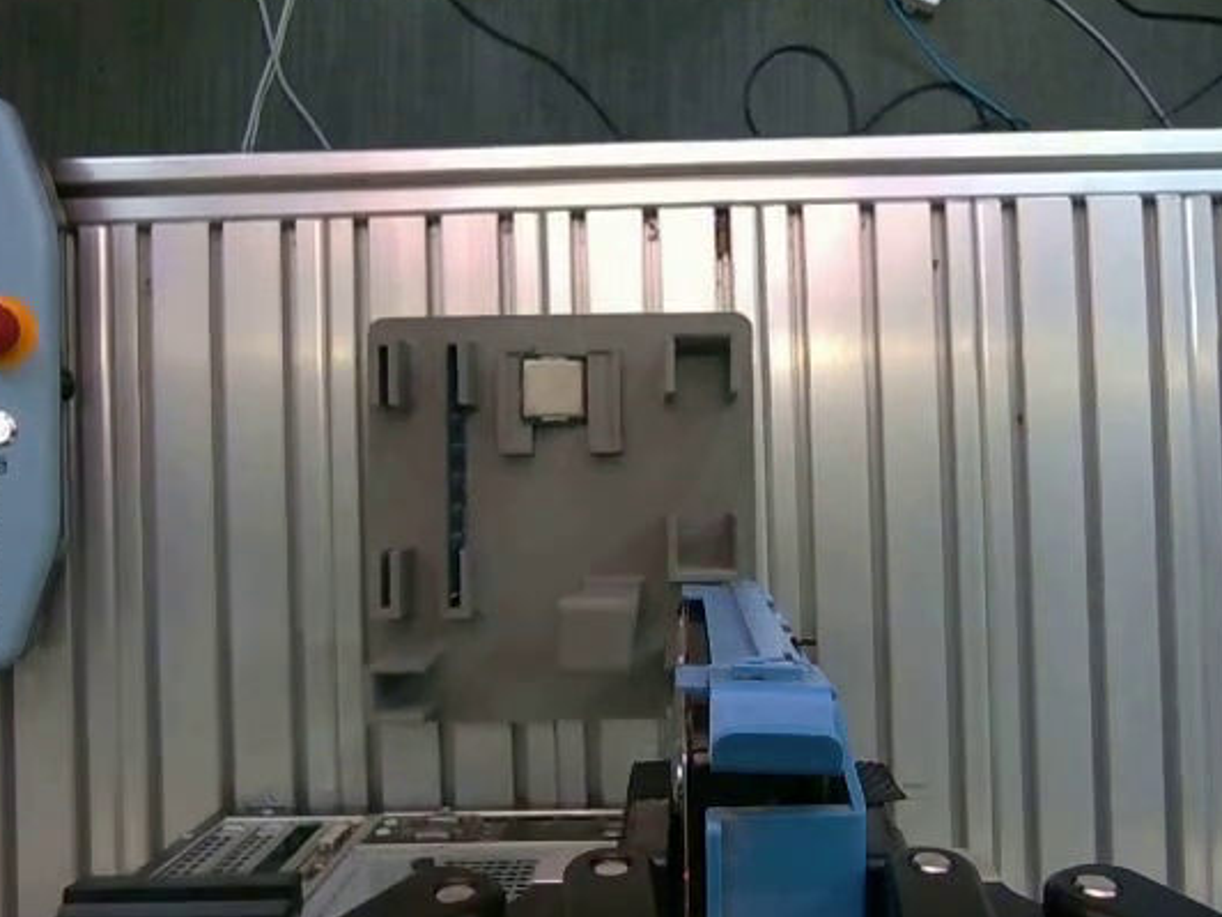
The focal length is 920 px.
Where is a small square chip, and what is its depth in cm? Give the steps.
Position in the image: (559, 389)
Opposite edges: (553, 357), (553, 421)
Apparent span = 421 - 357 = 64 px
Actual span ~ 3.4 cm
Depth = focal length * actual span / apparent span = 920 * 3.4 / 64 = 48.9 cm
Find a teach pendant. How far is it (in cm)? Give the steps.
Position in the image: (1, 490)
Opposite edges: (14, 111), (14, 660)
Apparent span = 660 - 111 = 549 px
Actual span ~ 28.4 cm
Depth = focal length * actual span / apparent span = 920 * 28.4 / 549 = 47.6 cm
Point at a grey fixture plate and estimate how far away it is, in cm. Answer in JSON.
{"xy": [559, 525], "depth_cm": 48.9}
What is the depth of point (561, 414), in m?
0.484
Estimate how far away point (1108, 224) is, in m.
0.507
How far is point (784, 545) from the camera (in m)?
0.500
